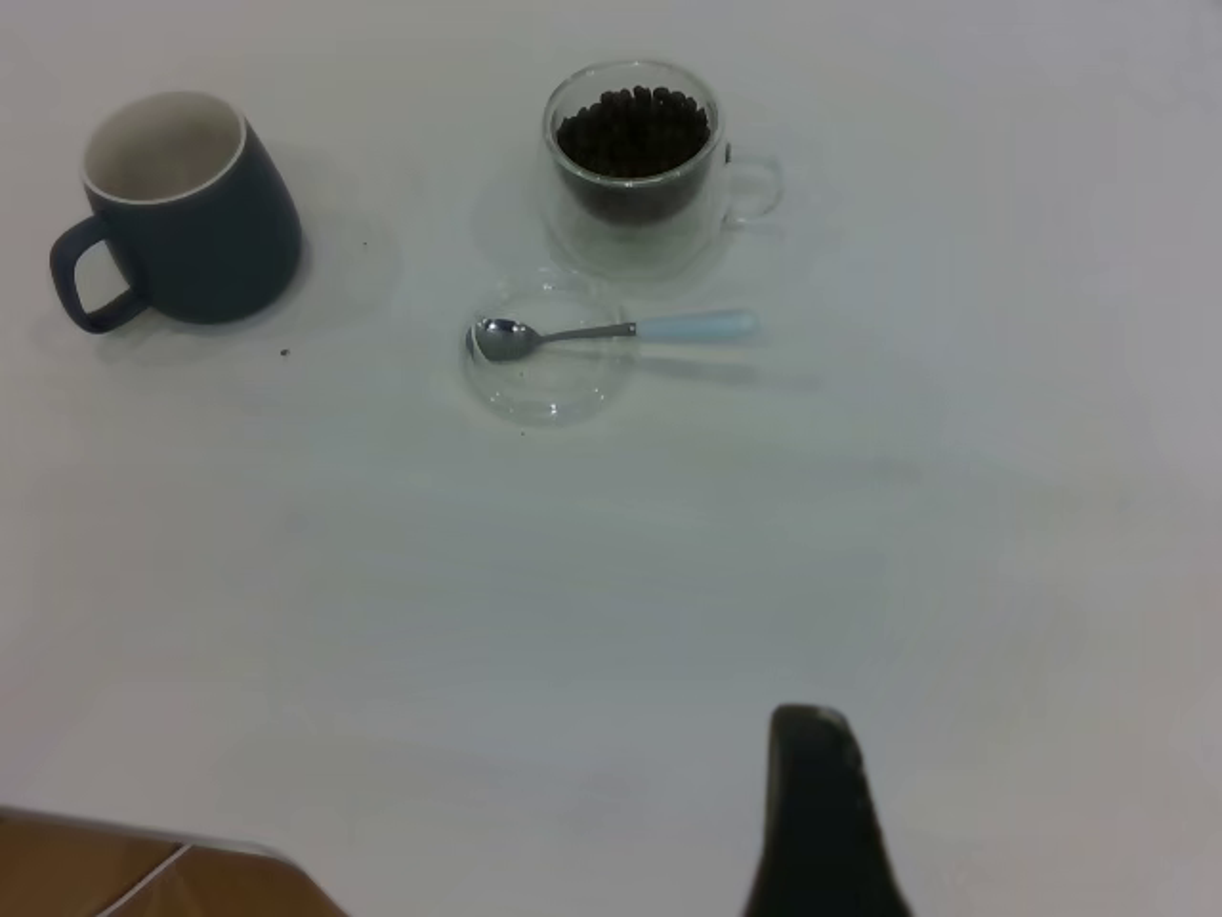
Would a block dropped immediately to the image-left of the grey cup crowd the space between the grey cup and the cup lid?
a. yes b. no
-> b
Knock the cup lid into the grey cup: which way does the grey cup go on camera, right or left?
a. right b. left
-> b
